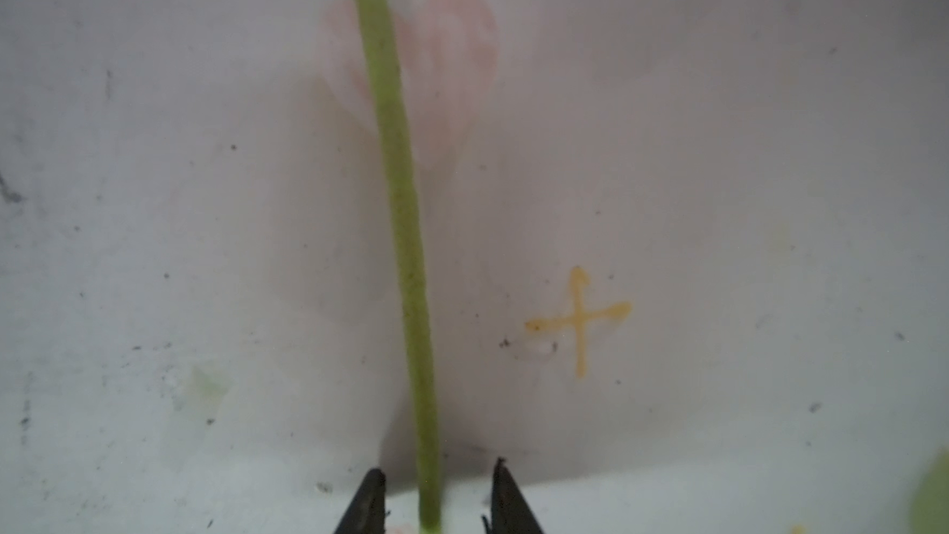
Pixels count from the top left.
(1) The green stem at (397, 125) sideways from the fingers: how far?
Solution: It comes to 0.009 m to the left.
(2) Along the approach direction, how far must the gripper still advance to reach the green stem at (397, 125)?
Solution: 0.021 m along the approach axis.
